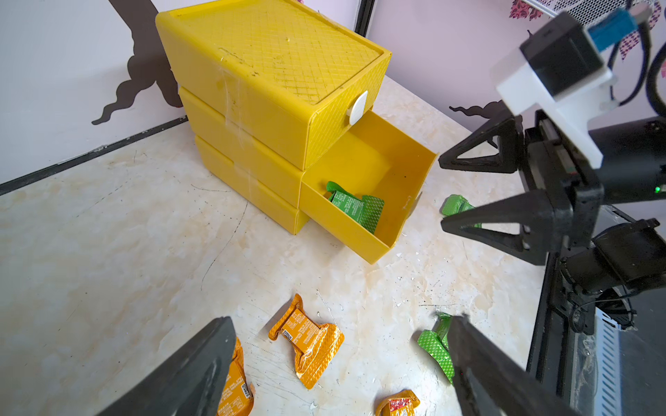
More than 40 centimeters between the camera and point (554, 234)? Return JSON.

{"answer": false}

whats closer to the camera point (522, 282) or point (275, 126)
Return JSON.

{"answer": "point (275, 126)"}

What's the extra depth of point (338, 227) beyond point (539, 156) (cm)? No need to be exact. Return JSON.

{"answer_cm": 10}

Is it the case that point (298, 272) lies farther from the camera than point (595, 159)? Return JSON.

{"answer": true}

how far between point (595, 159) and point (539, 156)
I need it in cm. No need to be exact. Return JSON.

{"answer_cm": 3}

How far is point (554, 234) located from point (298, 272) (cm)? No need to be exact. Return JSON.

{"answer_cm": 29}

